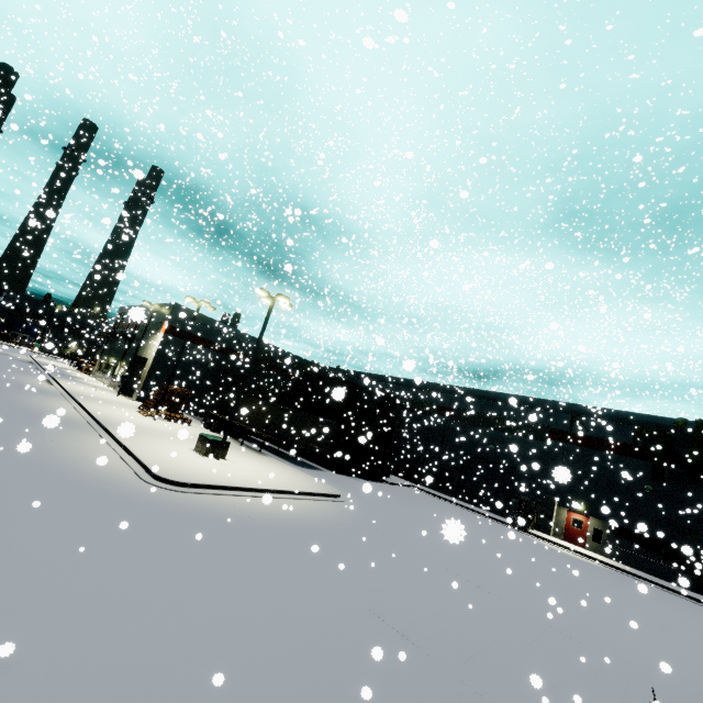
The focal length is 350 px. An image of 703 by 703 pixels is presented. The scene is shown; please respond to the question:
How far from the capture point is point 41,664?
4.72 meters

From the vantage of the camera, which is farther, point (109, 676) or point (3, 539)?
point (3, 539)

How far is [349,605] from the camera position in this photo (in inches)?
340

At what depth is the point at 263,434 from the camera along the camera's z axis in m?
25.8

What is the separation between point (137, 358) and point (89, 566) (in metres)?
39.7

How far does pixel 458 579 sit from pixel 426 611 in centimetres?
389

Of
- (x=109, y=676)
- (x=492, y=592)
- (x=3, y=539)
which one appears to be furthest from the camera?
(x=492, y=592)

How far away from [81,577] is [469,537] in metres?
19.0

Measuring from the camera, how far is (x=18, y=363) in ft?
135

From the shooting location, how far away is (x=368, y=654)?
22.9ft

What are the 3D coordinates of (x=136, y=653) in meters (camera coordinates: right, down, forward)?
(-3.27, 4.59, 5.36)

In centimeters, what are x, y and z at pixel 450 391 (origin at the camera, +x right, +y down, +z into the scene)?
(1065, 430, 3766)

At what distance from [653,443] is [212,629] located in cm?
3166

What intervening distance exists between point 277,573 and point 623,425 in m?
29.6

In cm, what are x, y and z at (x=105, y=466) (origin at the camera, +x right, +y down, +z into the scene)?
(-952, 445, 1362)

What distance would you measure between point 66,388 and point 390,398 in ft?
93.9

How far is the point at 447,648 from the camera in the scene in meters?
8.02

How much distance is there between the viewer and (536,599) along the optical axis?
13.1 metres

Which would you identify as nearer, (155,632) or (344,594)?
(155,632)

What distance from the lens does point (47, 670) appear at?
465 centimetres

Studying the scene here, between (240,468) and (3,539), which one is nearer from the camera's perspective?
(3,539)

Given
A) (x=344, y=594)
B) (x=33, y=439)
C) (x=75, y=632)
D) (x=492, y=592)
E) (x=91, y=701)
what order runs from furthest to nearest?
(x=33, y=439) → (x=492, y=592) → (x=344, y=594) → (x=75, y=632) → (x=91, y=701)

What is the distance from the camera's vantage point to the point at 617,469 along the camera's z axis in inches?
1054
